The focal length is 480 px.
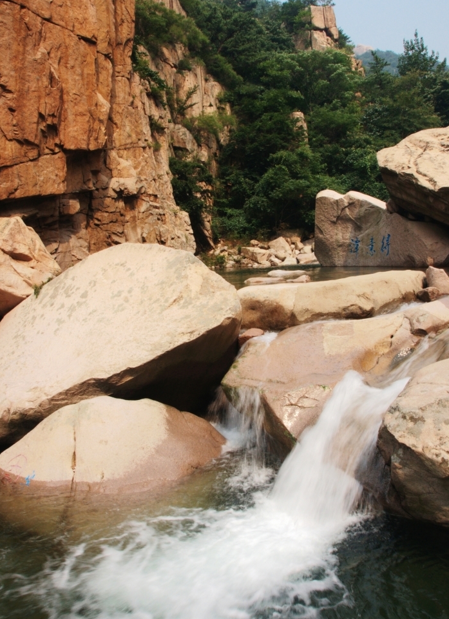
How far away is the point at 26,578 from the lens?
2.58 metres

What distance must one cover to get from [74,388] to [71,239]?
356 inches

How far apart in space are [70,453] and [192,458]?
36.3 inches

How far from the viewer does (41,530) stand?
301 cm

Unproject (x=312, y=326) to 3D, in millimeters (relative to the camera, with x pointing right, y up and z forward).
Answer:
(905, -180, 4984)

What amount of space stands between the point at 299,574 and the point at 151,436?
62.1 inches

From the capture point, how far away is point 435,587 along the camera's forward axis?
242cm

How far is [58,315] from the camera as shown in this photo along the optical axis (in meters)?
4.86

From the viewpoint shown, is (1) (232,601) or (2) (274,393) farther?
(2) (274,393)

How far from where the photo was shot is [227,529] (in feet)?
9.84

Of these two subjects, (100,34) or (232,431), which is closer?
(232,431)

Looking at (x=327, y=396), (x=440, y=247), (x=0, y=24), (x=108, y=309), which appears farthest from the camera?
(x=440, y=247)

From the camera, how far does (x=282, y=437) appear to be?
12.4 ft

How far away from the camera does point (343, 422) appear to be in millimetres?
3511

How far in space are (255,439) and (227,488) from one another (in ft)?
2.52

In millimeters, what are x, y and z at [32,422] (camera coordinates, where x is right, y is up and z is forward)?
(-1674, -983, 4198)

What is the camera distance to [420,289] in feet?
20.4

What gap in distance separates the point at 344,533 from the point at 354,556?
229 mm

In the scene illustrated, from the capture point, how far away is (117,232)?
13.8 meters

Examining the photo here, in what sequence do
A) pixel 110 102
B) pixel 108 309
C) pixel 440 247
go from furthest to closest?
pixel 110 102, pixel 440 247, pixel 108 309

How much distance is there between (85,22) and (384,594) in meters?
12.8

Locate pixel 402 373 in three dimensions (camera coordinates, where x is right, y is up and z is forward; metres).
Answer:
(1.49, -0.53, 4.04)

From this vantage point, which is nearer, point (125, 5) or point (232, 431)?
point (232, 431)
